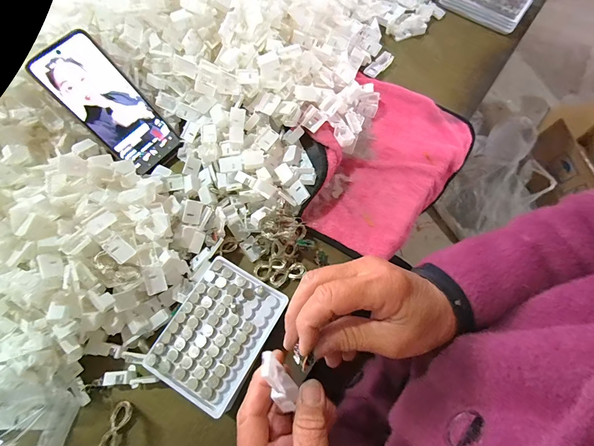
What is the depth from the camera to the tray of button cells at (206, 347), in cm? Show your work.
Edge pixels: (255, 276), (180, 394)
Physical span across the line of sight ≈ 14.5 cm
Apparent span = √((255 - 180)² + (394 - 276)²) = 140 px
Focal length ≈ 310 px
Distance = focal length × physical span / apparent span = 310 × 14.5 / 140 = 32.1 cm
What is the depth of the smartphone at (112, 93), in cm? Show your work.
Edge pixels: (49, 45), (166, 161)
Physical span across the line of sight ≈ 19.9 cm
Apparent span = √((166 - 49)² + (161 - 45)²) = 165 px
Distance = focal length × physical span / apparent span = 310 × 19.9 / 165 = 37.4 cm
